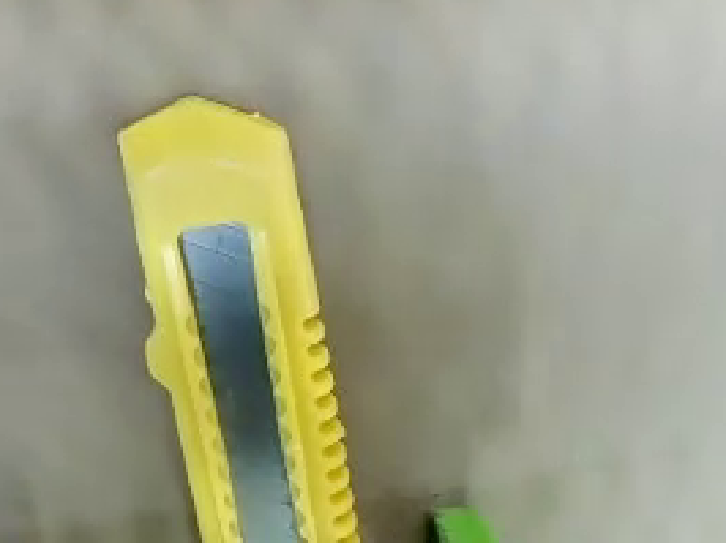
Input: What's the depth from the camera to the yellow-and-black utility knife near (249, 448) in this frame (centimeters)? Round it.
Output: 14
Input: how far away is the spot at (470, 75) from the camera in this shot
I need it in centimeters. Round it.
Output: 13
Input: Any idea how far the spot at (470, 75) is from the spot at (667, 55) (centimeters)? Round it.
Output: 3
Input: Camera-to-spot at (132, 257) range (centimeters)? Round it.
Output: 14
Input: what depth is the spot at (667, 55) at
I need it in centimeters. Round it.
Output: 14
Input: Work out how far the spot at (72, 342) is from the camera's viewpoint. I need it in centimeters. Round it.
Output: 14
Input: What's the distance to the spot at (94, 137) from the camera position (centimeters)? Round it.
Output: 13
